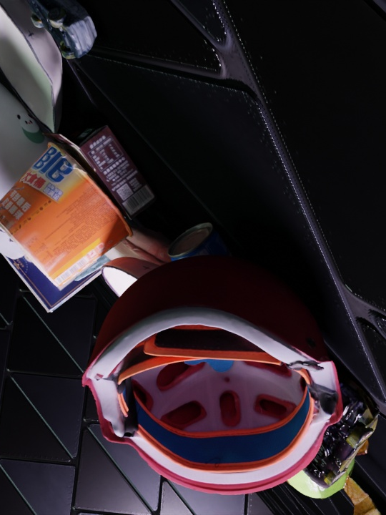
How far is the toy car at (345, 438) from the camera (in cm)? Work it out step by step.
Opposite edges: (360, 384), (320, 485)
Real size ≈ 10.7 cm
Size in pixels = sqrt((360 - 320)^2 + (485 - 384)^2) = 109 px
Focal length ≈ 660 px
Depth = focal length * real size / size in pixels = 660 * 10.7 / 109 = 64.8 cm
